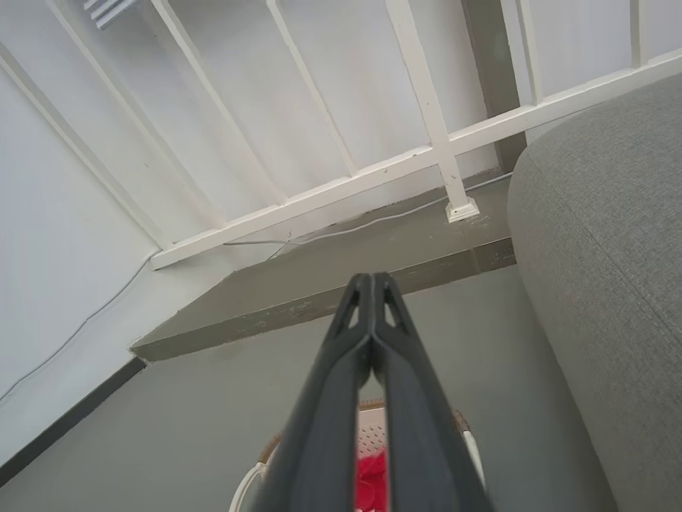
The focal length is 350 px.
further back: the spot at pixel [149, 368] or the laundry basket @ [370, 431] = spot at pixel [149, 368]
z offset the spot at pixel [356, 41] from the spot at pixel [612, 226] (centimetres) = 59.5
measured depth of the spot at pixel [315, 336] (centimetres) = 82.9
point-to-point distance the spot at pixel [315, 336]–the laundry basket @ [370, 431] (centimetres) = 38.4
